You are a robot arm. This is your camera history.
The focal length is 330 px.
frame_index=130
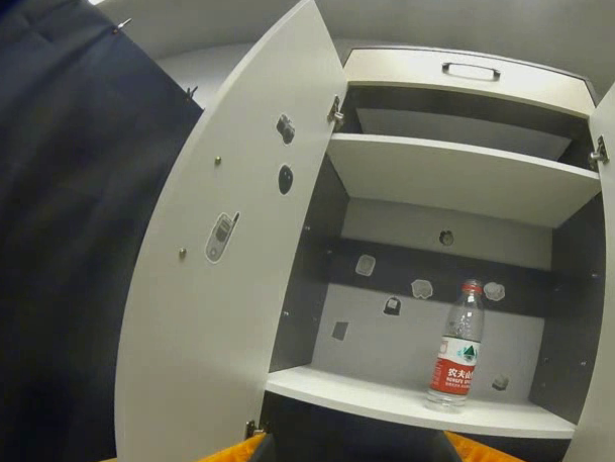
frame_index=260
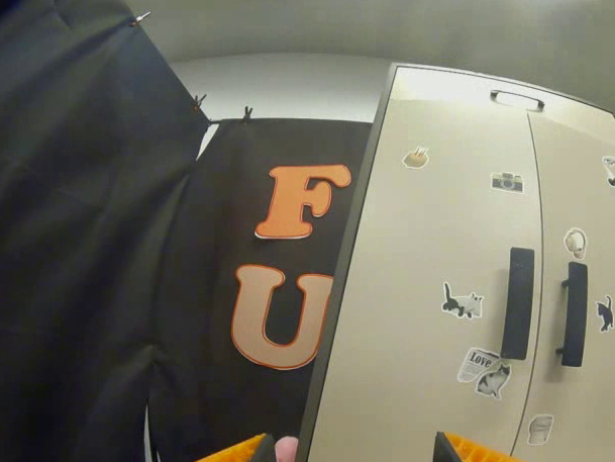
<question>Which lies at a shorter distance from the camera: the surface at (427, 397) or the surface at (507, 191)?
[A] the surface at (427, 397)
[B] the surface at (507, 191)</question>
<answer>A</answer>
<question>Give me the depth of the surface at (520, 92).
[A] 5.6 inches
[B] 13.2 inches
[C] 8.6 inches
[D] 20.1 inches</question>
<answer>D</answer>
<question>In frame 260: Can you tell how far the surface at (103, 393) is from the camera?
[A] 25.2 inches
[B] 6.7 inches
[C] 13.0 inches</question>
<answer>A</answer>
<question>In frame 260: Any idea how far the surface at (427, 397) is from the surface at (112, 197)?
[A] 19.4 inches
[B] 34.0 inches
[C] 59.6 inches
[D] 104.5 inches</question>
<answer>B</answer>
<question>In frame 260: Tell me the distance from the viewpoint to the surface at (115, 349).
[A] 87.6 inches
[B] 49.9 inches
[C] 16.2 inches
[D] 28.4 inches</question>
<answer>D</answer>
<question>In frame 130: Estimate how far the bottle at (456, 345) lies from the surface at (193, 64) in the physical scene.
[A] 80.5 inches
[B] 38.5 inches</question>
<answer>A</answer>
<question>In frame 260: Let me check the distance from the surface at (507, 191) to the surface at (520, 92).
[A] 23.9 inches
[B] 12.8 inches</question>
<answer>B</answer>
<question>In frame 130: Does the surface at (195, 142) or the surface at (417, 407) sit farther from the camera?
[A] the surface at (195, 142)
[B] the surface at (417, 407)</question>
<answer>B</answer>
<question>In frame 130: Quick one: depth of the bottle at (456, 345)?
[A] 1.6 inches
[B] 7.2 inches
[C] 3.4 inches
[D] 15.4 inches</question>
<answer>D</answer>
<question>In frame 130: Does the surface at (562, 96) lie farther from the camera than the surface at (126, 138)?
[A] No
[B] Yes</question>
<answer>A</answer>
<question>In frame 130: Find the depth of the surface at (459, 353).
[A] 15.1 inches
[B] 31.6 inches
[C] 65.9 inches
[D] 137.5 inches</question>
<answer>A</answer>
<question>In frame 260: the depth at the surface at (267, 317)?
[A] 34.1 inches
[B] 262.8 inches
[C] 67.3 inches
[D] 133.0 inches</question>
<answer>A</answer>
